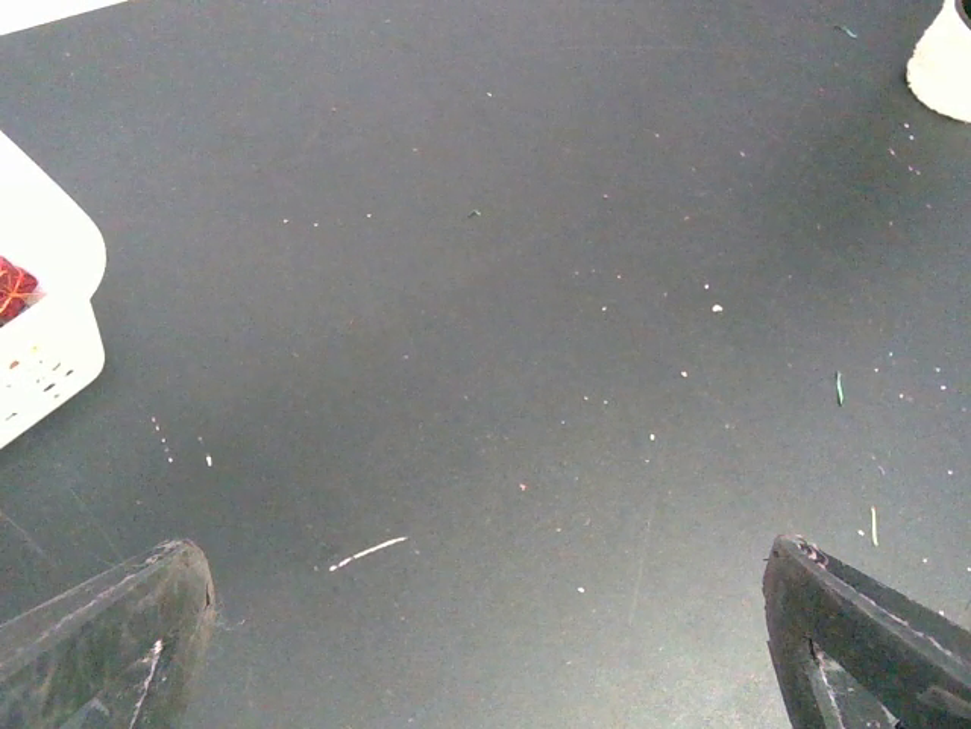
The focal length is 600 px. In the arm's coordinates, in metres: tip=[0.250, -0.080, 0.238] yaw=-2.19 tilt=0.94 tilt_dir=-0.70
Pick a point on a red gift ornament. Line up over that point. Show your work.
Red gift ornament: at (18, 281)
Where the gripper would land: (443, 647)
Offset right in the picture ≈ -0.245 m
Offset up in the picture ≈ 0.178 m
Picture right, in the arm's axes = (cos(yaw), sin(yaw)) = (cos(-2.19), sin(-2.19)) = (-0.580, -0.814)
Picture up, in the arm's axes = (-sin(yaw), cos(yaw)) = (0.814, -0.580)
Move = offset right · picture right + offset up · picture up = -0.245 · (-0.580, -0.814) + 0.178 · (0.814, -0.580) = (0.287, 0.096) m
Target = tip + move = (0.250, -0.080) + (0.287, 0.096) = (0.537, 0.016) m
Length of the move = √(0.287² + 0.096²) = 0.303 m
Lined up already (within 0.02 m)? 0.303 ≥ 0.02, so no
